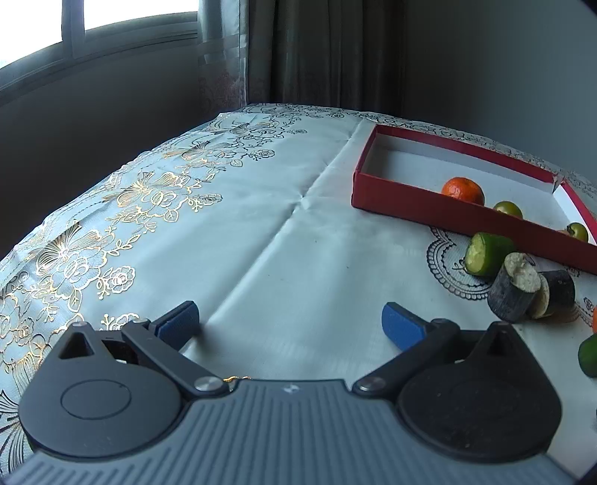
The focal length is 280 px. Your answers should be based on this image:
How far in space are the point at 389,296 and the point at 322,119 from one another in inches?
15.80

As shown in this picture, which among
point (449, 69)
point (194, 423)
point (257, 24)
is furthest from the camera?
point (449, 69)

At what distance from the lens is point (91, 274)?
0.177 m

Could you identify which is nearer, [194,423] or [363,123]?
[194,423]

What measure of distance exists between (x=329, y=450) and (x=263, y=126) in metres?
0.479

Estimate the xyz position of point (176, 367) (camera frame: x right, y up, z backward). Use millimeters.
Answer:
(-32, -37, -68)

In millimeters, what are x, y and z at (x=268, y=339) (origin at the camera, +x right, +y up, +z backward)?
(-12, -56, -144)

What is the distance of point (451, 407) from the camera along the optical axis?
0.045m

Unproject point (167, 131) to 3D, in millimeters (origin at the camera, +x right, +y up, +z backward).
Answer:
(-357, 306, -706)

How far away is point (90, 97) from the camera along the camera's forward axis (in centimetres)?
51.3

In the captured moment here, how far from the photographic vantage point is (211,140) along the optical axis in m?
0.405

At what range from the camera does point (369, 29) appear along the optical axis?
33.92 inches

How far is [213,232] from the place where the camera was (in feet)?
0.720

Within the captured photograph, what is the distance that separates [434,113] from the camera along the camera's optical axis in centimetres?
105.1

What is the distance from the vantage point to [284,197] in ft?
0.857

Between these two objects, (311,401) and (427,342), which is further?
(427,342)

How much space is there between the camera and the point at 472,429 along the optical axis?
37 mm

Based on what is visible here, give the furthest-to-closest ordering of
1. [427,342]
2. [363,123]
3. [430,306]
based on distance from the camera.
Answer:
[363,123]
[430,306]
[427,342]

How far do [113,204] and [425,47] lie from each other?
130.0 centimetres

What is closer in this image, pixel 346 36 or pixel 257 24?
pixel 257 24

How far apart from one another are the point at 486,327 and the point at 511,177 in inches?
11.57

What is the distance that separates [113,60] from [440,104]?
1242 mm

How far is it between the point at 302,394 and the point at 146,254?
0.603 feet
